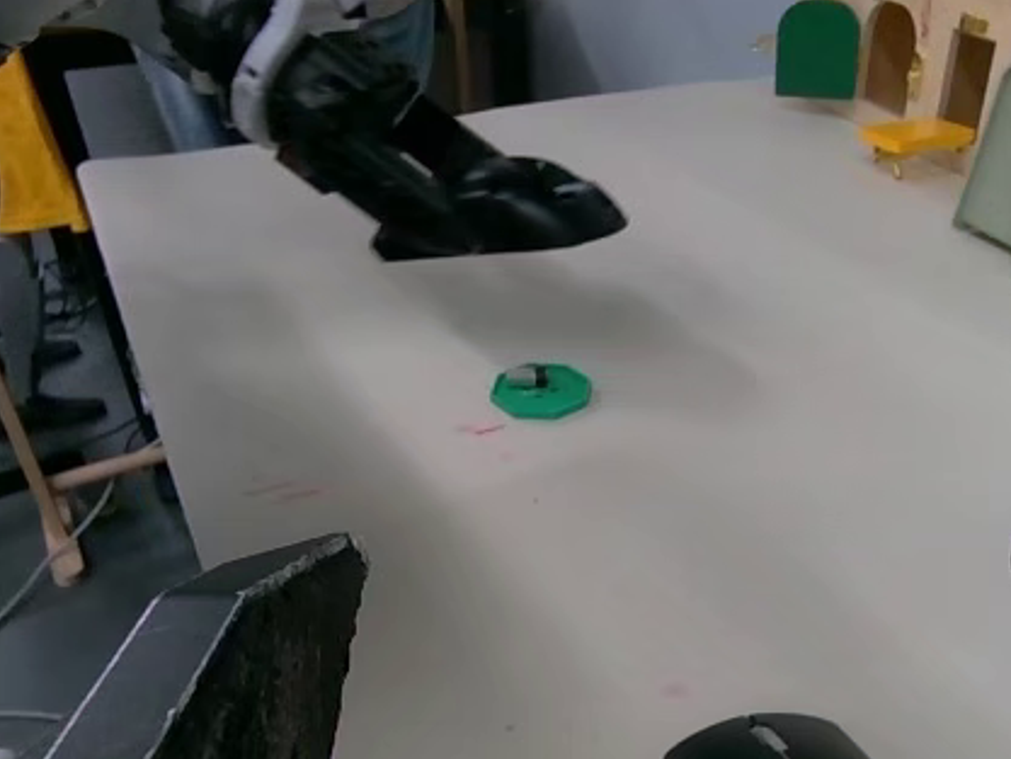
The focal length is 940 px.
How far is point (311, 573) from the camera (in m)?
0.09
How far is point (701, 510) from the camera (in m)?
0.38
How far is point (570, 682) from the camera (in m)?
0.30
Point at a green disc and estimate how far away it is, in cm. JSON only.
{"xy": [544, 386], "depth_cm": 44.2}
